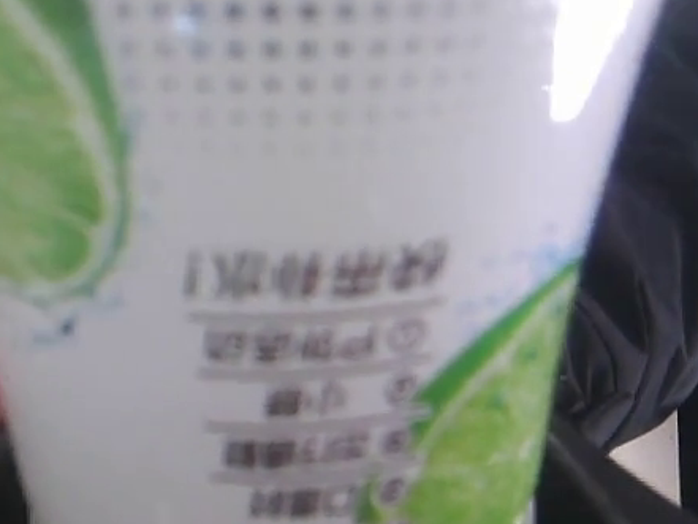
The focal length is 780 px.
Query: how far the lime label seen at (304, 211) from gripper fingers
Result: 2.9 in from the fingertips.
